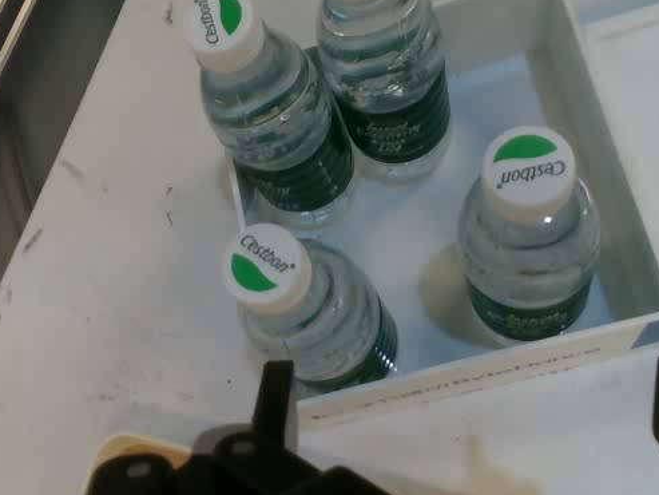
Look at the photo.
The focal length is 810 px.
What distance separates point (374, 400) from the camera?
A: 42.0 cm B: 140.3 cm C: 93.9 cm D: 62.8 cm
A
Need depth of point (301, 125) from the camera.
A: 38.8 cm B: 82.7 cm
A
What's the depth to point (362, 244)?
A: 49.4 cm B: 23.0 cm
A
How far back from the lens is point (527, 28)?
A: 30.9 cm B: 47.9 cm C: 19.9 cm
B
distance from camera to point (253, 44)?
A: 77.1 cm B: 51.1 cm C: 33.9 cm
C
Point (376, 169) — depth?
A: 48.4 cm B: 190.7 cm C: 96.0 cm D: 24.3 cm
A
